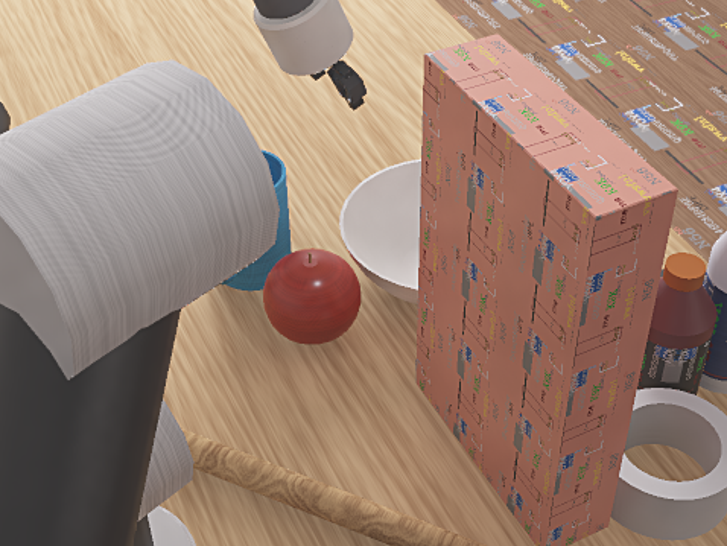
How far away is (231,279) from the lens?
1040 millimetres

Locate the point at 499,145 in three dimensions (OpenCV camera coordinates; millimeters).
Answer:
(83, -78, 713)

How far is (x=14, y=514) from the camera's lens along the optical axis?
1.590 ft

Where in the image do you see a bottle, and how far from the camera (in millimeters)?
(679,327), 874 millimeters

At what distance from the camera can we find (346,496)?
0.859m

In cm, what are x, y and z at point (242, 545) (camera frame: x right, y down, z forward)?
(-8.8, 19.9, 85.9)

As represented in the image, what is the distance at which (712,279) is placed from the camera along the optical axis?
2.976 feet

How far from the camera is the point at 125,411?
0.492m

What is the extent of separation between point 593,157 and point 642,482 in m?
0.277

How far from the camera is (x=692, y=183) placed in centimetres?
247.1

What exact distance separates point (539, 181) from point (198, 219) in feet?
0.867

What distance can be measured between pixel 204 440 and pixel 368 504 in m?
0.141

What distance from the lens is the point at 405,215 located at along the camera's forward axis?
111.7 cm

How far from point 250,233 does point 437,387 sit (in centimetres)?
45.5

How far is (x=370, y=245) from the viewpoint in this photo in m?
1.082

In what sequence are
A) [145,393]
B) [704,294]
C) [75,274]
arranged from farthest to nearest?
[704,294] > [145,393] > [75,274]

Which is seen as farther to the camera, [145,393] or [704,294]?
[704,294]
